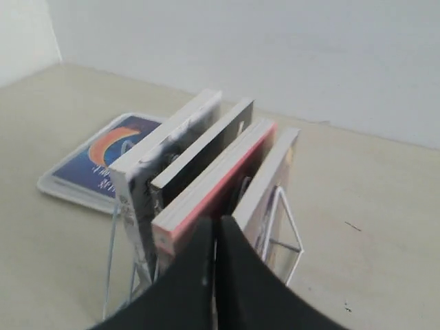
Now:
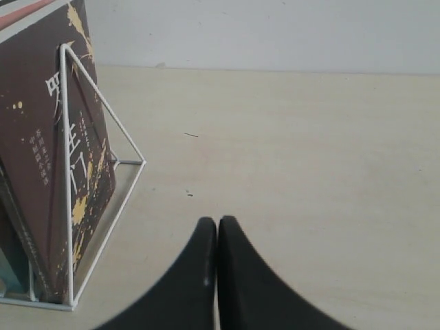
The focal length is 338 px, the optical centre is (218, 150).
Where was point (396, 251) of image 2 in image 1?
out of view
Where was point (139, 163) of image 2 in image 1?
[298, 250]
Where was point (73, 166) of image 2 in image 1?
hidden
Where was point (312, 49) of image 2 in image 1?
out of view
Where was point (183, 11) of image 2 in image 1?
[364, 79]
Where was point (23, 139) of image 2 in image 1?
hidden
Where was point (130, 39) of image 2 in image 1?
[300, 95]
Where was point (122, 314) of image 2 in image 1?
on the gripper
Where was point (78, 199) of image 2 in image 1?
hidden
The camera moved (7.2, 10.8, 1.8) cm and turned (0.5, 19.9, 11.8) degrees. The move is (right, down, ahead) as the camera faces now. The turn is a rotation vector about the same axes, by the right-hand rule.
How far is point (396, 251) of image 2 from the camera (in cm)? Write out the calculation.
In image 1: out of view, so can't triangulate
Depth by eye ≈ 32.4 cm
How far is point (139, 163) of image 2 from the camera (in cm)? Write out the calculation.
In image 1: (298, 250)
Lens distortion: small
With the camera's turn undone = (298, 250) rotated by (-0.5, -19.9, -11.8) degrees = (198, 244)
Disparity in y = 244 − 163 = 81 px
Pixels from centre = 244 − 150 = 94 px
Depth = (focal length × move down − pixels from centre × move ahead) / disparity = (338 × 10.8 − 94 × 1.8) / 81 = (3650.4 − 169.2) / 81 = 3481.2 / 81 = 43.0 cm
